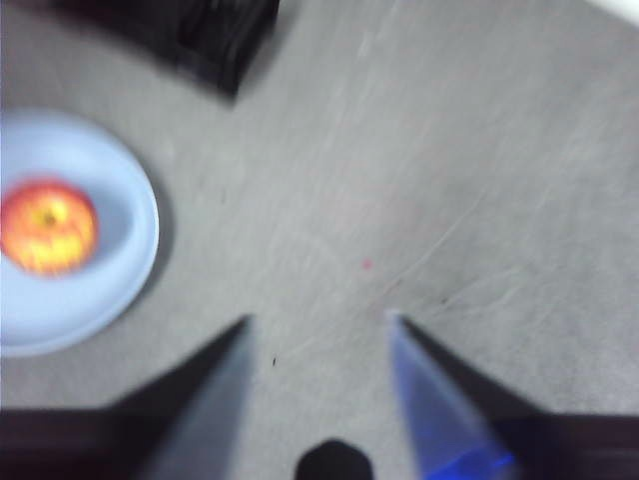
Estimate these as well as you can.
[request] Guess how far point <199, 328> is from the lens.
A: 21.3 cm
B: 76.6 cm
C: 145.4 cm
D: 40.4 cm
[reply] D
[request] Give an estimate of the distance between point <199, 328> and the table @ <479, 180>.
A: 61.1 cm
B: 34.8 cm
[reply] B
[request] which is deeper point <469, 308> or point <571, 116>
A: point <469, 308>
B: point <571, 116>
[reply] B
[request] Depth estimate for the table @ <479, 180>, please.
A: 52.3 cm
B: 79.4 cm
[reply] A
[request] depth check: point <415, 342> vs point <346, 71>, which is farther
A: point <346, 71>
B: point <415, 342>
[reply] A
